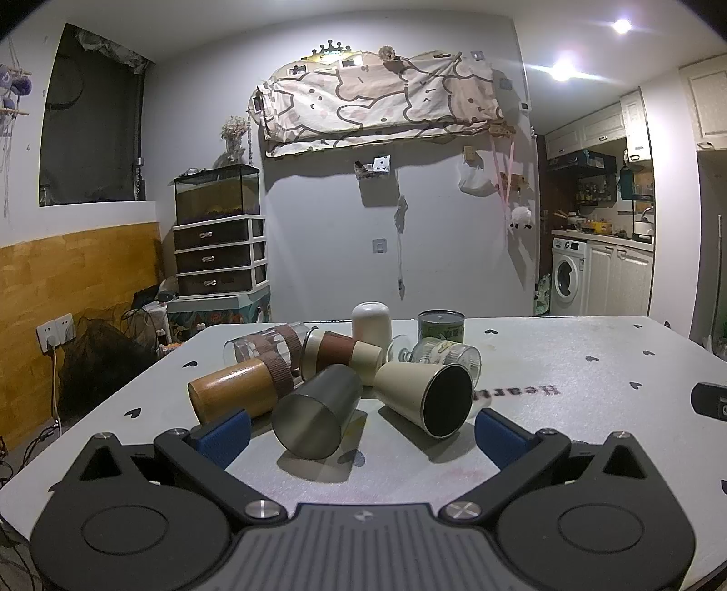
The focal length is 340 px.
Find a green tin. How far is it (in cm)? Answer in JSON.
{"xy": [440, 325], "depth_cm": 49.0}
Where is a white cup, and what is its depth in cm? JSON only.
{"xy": [371, 325], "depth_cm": 50.5}
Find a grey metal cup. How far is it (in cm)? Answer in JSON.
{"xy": [317, 416], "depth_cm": 31.5}
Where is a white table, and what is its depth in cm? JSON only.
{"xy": [567, 363], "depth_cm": 50.3}
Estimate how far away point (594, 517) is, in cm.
4.9
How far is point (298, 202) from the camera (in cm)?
129.2
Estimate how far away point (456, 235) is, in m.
1.28
